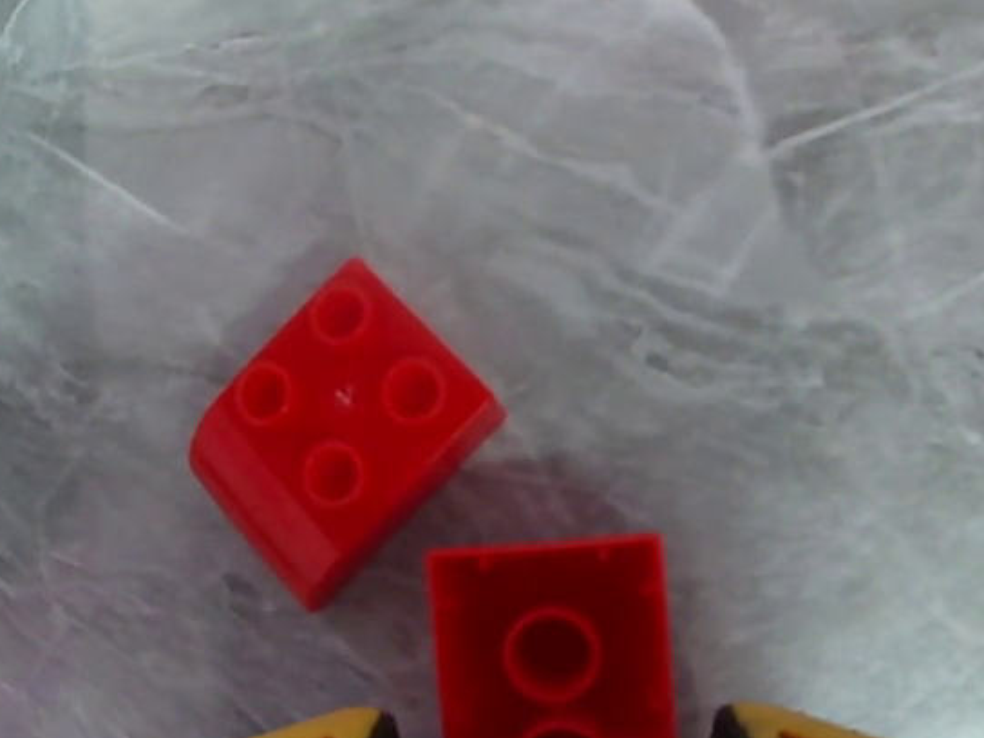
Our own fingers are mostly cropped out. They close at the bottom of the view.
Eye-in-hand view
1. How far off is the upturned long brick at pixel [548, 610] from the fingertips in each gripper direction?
0.004 metres to the left, 0.012 metres up and 0.012 metres forward, gripper frame.
